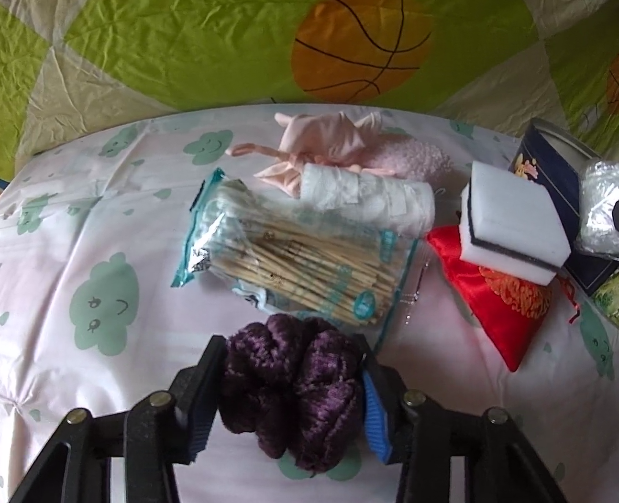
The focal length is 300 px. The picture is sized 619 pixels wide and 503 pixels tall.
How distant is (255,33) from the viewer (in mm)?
217

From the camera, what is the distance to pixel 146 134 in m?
0.268

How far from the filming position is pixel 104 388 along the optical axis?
10.0 cm

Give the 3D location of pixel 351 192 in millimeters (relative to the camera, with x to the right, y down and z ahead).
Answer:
(23, -32, 156)

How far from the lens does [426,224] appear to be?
0.514 feet

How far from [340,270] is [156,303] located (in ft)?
0.313

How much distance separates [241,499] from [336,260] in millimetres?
116

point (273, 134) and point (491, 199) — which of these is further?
point (273, 134)

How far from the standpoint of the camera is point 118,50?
7.57 inches

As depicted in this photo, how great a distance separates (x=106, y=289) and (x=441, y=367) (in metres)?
0.183

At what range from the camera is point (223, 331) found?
0.424ft

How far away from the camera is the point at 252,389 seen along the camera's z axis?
90 millimetres

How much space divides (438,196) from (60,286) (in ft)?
0.913

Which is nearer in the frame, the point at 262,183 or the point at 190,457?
the point at 190,457

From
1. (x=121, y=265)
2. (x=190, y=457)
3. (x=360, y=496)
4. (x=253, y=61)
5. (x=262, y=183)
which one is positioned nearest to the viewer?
(x=190, y=457)

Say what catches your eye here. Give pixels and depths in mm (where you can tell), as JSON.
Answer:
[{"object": "red pouch", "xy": [497, 315], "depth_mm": 118}, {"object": "bag", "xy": [603, 217]}, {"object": "purple scrunchie", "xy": [290, 397], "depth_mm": 91}, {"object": "white sponge", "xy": [511, 229], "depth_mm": 112}, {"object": "white roll", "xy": [367, 195], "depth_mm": 156}]

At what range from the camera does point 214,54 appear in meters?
0.227

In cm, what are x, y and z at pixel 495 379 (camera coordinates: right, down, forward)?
(9.7, 6.3, 11.8)
